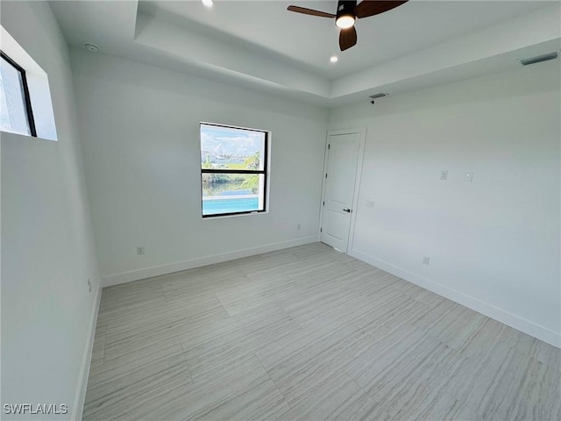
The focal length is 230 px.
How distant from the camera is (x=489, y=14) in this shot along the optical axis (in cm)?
188

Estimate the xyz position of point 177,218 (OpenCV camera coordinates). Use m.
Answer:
(-1.42, 0.11, 3.10)

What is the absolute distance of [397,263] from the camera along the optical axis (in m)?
3.40

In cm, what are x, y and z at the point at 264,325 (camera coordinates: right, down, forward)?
(-16, 114, 224)

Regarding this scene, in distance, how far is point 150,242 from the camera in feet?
9.72

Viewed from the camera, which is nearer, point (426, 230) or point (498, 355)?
point (498, 355)

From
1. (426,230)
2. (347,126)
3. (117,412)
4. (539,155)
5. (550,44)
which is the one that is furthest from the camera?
(347,126)

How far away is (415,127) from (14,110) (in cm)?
380

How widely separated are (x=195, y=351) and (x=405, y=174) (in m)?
3.30

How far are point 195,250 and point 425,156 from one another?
3.44 metres

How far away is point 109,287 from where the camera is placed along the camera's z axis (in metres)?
2.74

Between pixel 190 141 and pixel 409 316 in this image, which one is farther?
pixel 190 141

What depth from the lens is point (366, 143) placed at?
366cm

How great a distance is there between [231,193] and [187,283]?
1.45 metres

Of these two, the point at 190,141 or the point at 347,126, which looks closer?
the point at 190,141

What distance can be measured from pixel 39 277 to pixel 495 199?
376 centimetres

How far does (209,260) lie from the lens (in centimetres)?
348

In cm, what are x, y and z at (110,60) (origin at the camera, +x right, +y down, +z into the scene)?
(-181, -160, 239)

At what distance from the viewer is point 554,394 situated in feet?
5.54

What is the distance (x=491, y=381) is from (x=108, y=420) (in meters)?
2.74

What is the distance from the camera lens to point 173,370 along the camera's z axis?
1734 millimetres

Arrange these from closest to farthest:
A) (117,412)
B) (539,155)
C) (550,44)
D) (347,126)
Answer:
(117,412) < (550,44) < (539,155) < (347,126)

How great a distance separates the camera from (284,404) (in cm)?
153
